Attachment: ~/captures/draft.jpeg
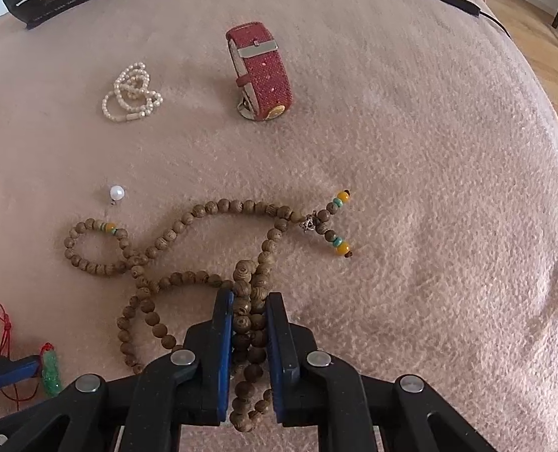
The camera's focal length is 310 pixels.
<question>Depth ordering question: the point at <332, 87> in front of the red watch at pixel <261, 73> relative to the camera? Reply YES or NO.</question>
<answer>NO</answer>
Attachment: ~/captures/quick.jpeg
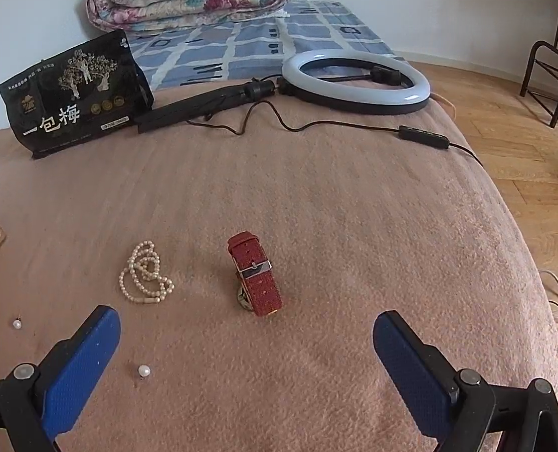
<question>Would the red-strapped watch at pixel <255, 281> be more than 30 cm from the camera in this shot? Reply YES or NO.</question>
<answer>NO</answer>
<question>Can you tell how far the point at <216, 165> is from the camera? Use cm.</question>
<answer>approximately 33 cm</answer>
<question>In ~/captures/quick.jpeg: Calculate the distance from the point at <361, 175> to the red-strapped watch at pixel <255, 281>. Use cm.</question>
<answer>approximately 18 cm</answer>
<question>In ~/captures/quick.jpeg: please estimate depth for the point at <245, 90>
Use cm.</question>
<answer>approximately 41 cm</answer>
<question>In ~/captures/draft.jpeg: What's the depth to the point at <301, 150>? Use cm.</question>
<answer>approximately 17 cm</answer>
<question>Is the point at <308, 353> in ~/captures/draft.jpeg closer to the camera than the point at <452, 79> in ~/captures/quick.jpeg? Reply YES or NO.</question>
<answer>YES</answer>
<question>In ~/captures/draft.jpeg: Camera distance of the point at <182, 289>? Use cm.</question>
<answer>approximately 14 cm</answer>
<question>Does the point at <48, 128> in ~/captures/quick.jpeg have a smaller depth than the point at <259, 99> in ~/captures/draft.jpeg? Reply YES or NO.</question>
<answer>NO</answer>
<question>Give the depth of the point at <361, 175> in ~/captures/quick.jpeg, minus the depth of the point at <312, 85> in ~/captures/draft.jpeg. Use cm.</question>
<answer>13 cm</answer>
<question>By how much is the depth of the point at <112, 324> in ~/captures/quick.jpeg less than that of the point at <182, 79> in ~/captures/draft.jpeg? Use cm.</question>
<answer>10 cm</answer>
